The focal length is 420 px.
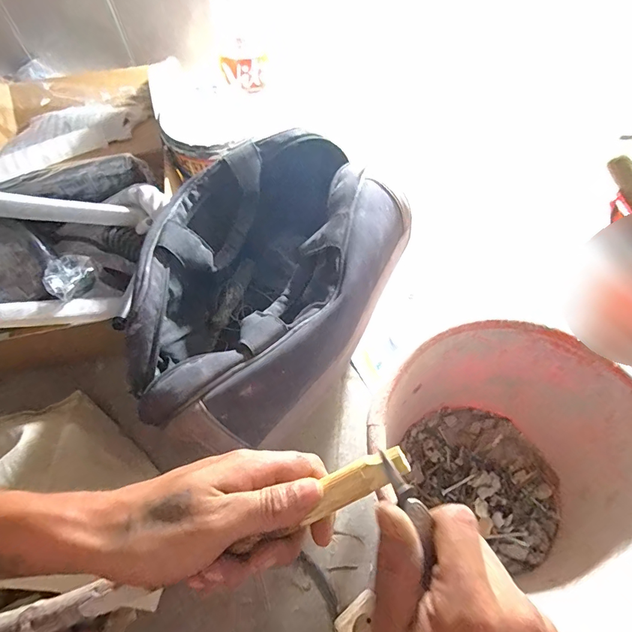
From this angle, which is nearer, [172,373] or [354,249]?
[172,373]

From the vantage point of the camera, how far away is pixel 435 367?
0.48 meters

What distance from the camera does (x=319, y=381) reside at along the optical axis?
408 mm

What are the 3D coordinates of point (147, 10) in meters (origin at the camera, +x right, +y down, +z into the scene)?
(-0.374, -0.680, 0.924)

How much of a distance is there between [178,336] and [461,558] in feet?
1.14

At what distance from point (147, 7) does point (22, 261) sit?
2.163ft

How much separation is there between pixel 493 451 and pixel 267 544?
40.2 cm

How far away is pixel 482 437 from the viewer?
0.55 meters

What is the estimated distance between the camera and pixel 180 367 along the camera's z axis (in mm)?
345

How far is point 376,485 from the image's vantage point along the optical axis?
220 millimetres

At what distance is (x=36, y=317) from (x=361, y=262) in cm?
50.8

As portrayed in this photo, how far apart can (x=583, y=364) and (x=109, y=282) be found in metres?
0.63

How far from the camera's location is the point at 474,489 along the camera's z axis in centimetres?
49.1

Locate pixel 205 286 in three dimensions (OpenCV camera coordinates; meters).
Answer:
(-0.187, -0.049, 0.700)

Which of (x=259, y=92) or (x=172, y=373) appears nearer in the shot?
(x=172, y=373)

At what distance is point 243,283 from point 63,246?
1.057 ft

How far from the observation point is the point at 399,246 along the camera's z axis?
1.572ft

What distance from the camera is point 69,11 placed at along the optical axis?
1.06 m

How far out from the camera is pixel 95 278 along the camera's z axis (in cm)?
62.7

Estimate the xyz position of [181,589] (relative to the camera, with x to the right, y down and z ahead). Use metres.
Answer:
(-0.152, 0.311, 0.471)

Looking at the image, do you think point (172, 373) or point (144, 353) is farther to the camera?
point (144, 353)

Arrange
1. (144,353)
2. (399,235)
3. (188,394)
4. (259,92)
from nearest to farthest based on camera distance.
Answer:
(188,394)
(144,353)
(399,235)
(259,92)

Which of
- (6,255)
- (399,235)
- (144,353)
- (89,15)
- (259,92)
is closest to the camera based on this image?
(144,353)
